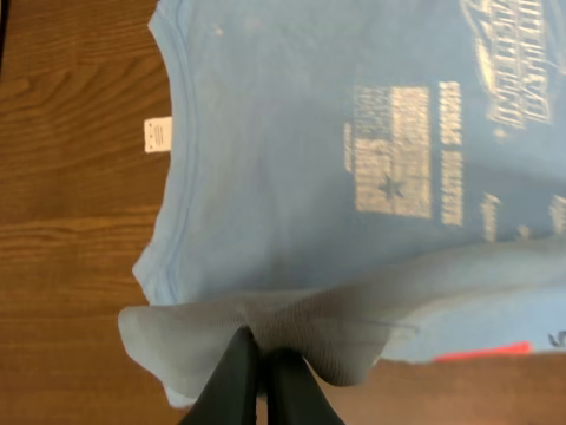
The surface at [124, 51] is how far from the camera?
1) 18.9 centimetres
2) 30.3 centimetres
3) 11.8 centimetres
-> 2
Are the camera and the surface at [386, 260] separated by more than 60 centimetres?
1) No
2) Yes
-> 1
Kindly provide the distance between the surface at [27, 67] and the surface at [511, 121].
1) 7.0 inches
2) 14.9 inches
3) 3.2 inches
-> 2
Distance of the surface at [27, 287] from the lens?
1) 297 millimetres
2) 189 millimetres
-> 1
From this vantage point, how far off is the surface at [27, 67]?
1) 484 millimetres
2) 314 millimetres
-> 2
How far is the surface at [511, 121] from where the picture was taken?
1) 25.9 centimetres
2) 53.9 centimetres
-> 1
